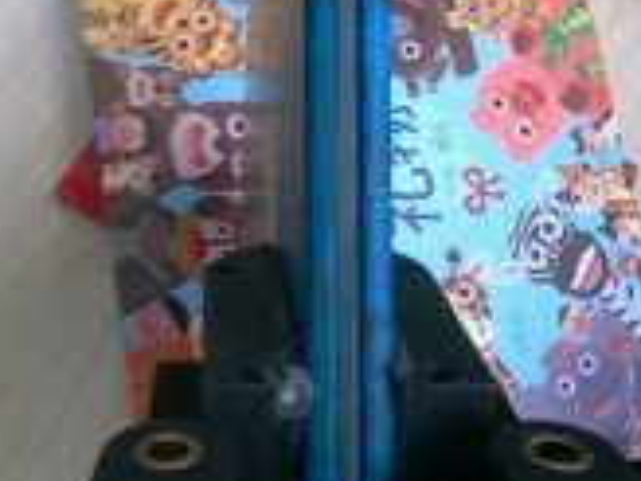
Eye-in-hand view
<question>Report the depth value at the blue book located at (341,84). Give it in millimetres. Answer in JSON.</question>
<answer>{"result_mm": 83}</answer>
<question>How far off is the point at (60,349) from whoever took this picture (millimetres)? Answer in JSON.</question>
<answer>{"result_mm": 379}</answer>
<question>depth from camera for the point at (119,252)
Give it in millimetres. Answer in JSON.</question>
<answer>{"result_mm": 362}</answer>
<question>Guess how far the point at (48,131) is from the lens. Give it in millimetres. Answer in JSON.</question>
<answer>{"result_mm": 395}</answer>
<question>The point at (400,127) — depth (millimetres)? Answer in JSON.</question>
<answer>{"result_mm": 408}</answer>
<question>Range to the point at (459,283) (millimetres)? Answer in JSON.</question>
<answer>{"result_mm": 400}</answer>
<question>I want to know how far the point at (127,76) is from the camera. Give it in millimetres. Answer in JSON.</question>
<answer>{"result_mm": 379}</answer>
<question>How far from the camera would you say the point at (635,209) is (millimetres)? Answer in JSON.</question>
<answer>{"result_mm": 432}</answer>
